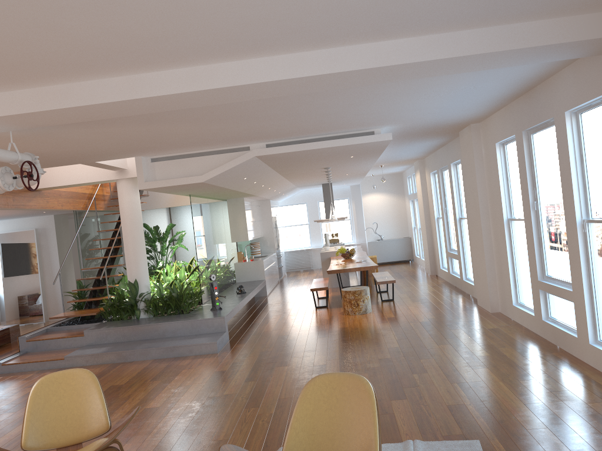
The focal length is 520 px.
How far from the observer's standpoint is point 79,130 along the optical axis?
4970 millimetres

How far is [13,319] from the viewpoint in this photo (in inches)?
454

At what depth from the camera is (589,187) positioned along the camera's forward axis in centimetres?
466

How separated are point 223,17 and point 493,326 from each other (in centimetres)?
530

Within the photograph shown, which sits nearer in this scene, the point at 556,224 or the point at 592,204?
the point at 592,204

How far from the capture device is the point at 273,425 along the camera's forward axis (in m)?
4.21

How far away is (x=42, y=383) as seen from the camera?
3.65 m

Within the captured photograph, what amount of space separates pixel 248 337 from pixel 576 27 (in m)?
5.68

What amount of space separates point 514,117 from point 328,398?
14.6ft

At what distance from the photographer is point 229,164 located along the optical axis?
689 centimetres

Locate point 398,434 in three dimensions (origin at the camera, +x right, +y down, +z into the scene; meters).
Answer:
(0.71, 1.52, 3.78)

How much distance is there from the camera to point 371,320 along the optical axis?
781 centimetres

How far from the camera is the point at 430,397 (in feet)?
14.5

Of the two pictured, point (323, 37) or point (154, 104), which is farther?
point (154, 104)

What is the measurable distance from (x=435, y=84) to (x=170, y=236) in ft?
29.9

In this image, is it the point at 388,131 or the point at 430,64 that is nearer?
the point at 430,64

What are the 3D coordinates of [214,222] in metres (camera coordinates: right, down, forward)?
(-1.73, -0.05, 10.39)

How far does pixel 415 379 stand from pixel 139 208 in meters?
5.24

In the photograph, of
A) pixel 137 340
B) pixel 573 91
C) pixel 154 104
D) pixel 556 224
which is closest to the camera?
pixel 154 104

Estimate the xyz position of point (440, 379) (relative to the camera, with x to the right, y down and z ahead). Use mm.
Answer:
(1300, 1437, 4855)

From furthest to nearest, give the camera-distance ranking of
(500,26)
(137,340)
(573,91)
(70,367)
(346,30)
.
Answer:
1. (137,340)
2. (70,367)
3. (573,91)
4. (500,26)
5. (346,30)

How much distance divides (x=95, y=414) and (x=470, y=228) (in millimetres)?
6164

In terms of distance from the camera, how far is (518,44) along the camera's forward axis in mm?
3569
